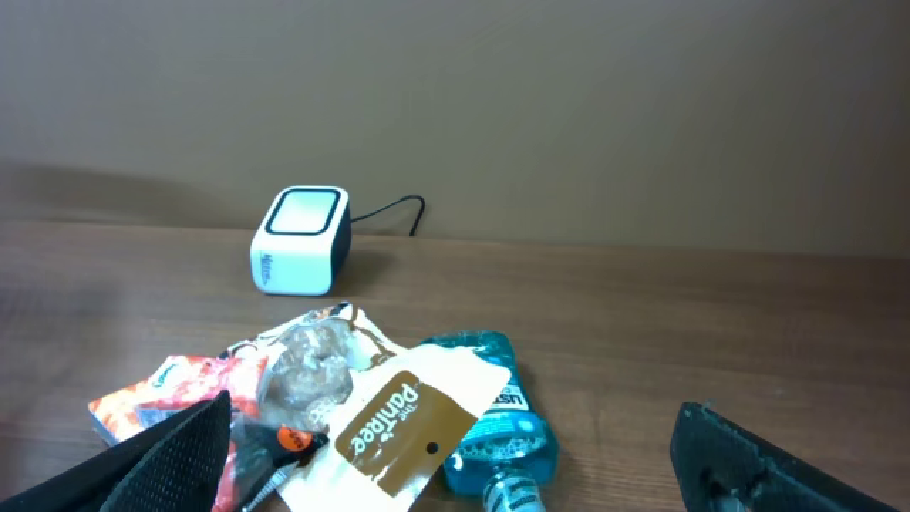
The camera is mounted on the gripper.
The white barcode scanner, compared to the blue bottle, appears on the left side in the image.
As the camera sees it, getting the white printed label at (509, 400) to the blue bottle at (498, 467) takes a move of 1 cm left, 3 cm down and 4 cm back.
In image terms, the vertical direction the blue bottle must move to reach the white barcode scanner is up.
the white printed label is the destination; in depth from the camera, the white barcode scanner goes closer
